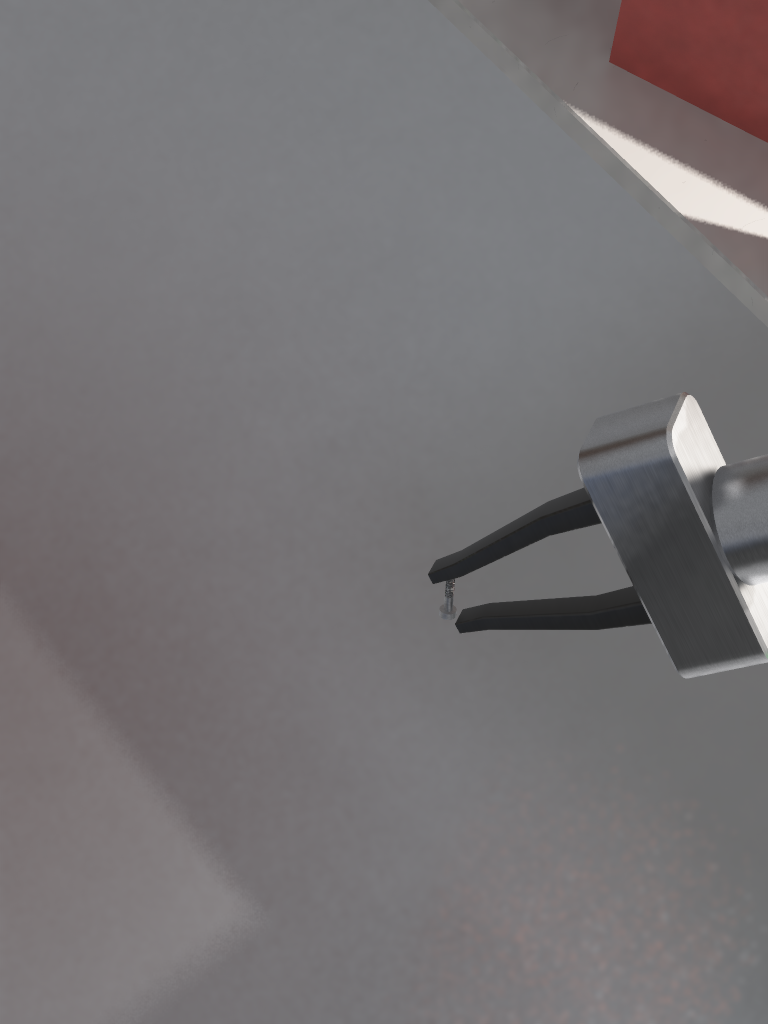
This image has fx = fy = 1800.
Q: From where this photo was taken, how far away is the bolt near (448, 607)? A rough figure will do.
A: 1.0 m.
Q: What distance separates the spot at (728, 75) from the camera? A rough figure will do.
A: Roughly 1.3 m from the viewpoint.
Q: How far is the spot at (463, 284) from the bolt near (448, 607)? A rough figure will do.
A: The distance is about 1.1 m.
Q: Along the viewing direction, how far away is the spot at (20, 205)? A rough figure will do.
A: That's 2.1 m.
Q: Is the spot at (522, 285) further away from the camera than the spot at (758, 7)? Reply YES or NO.
A: YES
Q: How far is the spot at (20, 205) located from the spot at (758, 7)? A rough figure will do.
A: 1.1 m
Q: depth of the spot at (704, 329)
A rough figure will do.
A: The camera is 2.0 m from the spot at (704, 329).
Q: For this image, determine the depth of the spot at (478, 598). A rough figure will do.
A: I'd say 1.9 m.
